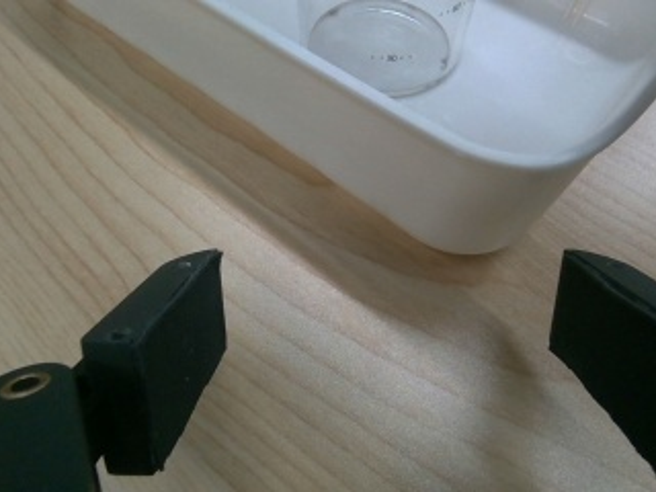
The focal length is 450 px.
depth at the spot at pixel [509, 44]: 17 centimetres
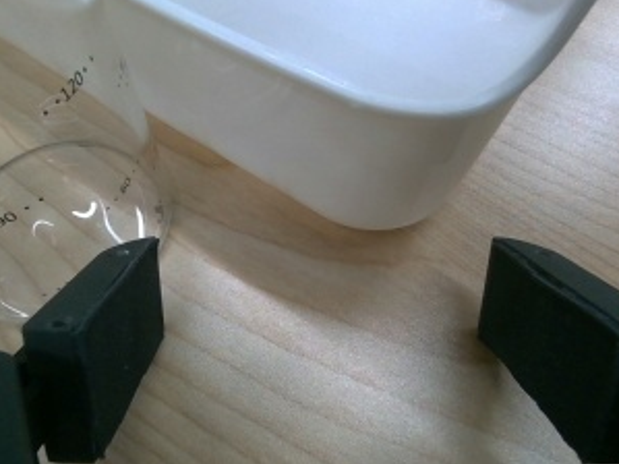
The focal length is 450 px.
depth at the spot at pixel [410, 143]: 7 centimetres
